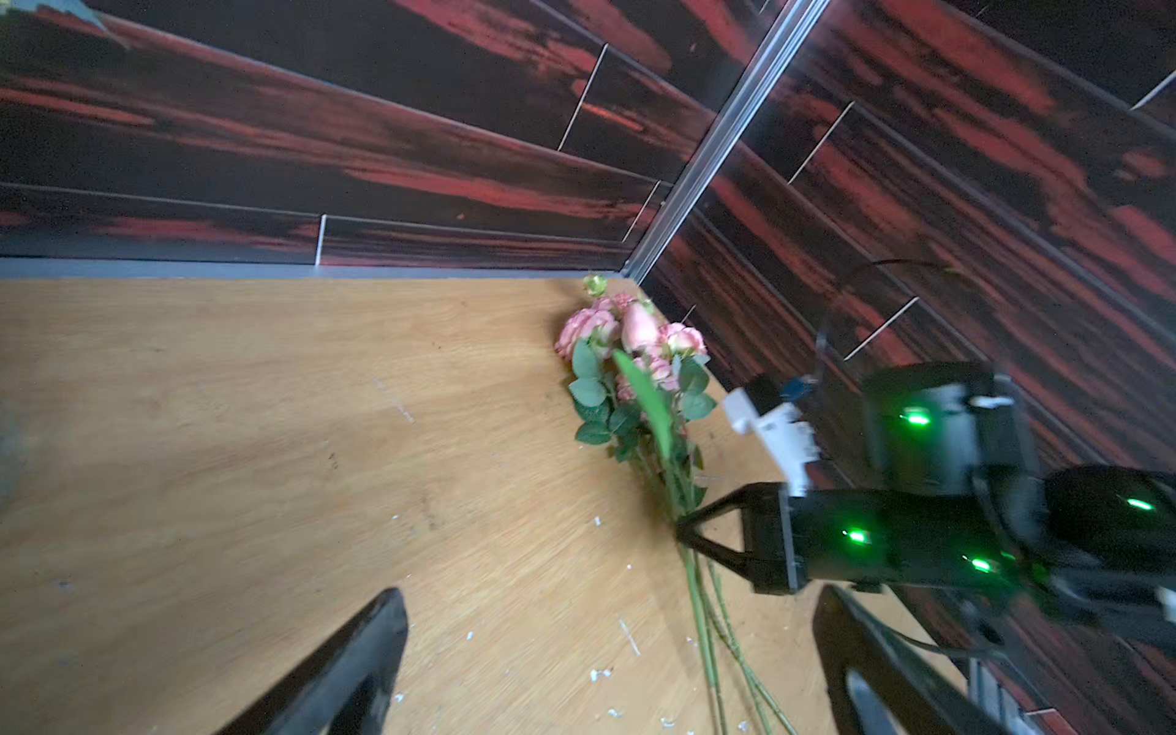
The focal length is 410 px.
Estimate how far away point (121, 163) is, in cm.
27.0
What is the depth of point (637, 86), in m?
0.486
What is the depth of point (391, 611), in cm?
8.8
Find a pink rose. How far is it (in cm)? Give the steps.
Position in the image: (590, 323)
Edges: (555, 344), (613, 316)
Size in pixels = sqrt((613 - 555)^2 + (344 - 316)^2) = 64 px
True size: about 7.5 cm
Distance from the camera = focal length * true size / size in pixels = 410 * 7.5 / 64 = 48.0 cm
